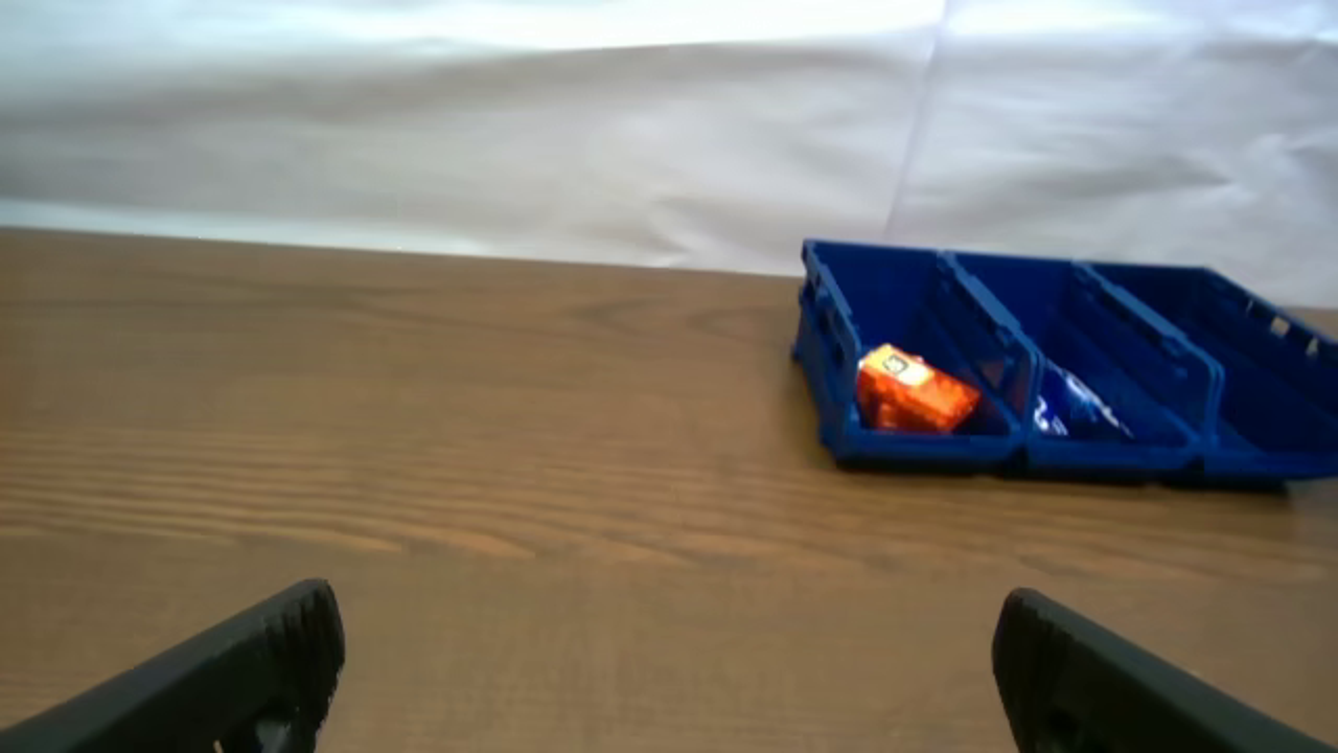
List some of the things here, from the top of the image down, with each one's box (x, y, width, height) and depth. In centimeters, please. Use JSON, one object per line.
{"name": "blue plastic bin", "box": [794, 241, 241, 230], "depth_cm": 47.8}
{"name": "blue plastic bin", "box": [949, 253, 272, 226], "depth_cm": 39.1}
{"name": "blue plastic bin", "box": [1093, 264, 245, 219], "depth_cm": 40.5}
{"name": "orange snack packet", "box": [855, 345, 126, 88], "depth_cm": 38.7}
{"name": "blue silver snack packet", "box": [1033, 362, 100, 79], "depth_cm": 40.2}

